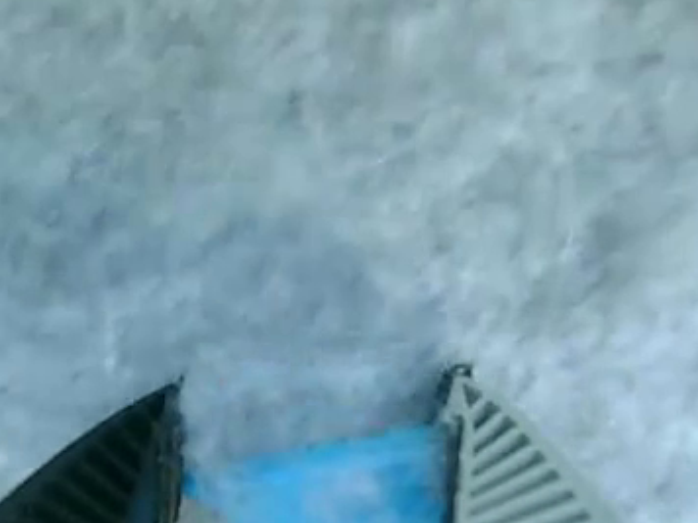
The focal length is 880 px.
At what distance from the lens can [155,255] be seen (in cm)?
11.0

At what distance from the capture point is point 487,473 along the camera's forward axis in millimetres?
103

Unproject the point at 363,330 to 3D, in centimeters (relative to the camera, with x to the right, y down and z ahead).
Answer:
(0.2, 0.9, 11.6)

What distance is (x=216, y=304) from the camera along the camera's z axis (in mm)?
113

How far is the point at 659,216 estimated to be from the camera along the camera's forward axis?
116 millimetres

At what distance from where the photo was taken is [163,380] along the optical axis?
4.52 inches

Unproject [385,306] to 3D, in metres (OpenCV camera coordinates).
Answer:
(0.005, 0.006, 0.115)

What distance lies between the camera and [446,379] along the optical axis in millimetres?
118

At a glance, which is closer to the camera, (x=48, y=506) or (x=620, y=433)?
(x=48, y=506)

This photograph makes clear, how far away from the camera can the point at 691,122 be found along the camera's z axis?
0.370ft

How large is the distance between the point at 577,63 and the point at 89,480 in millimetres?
76

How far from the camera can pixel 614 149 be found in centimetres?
11.3

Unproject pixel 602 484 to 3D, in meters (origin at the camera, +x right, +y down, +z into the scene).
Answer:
(0.034, 0.031, 0.125)

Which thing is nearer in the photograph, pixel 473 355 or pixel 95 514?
pixel 95 514

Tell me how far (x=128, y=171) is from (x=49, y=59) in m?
0.016

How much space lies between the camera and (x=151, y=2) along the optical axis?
103mm

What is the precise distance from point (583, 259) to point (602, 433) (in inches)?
0.97

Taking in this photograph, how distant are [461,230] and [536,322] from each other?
0.053 feet

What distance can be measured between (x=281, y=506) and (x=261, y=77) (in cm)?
5.7

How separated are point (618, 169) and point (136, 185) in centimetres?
5.9
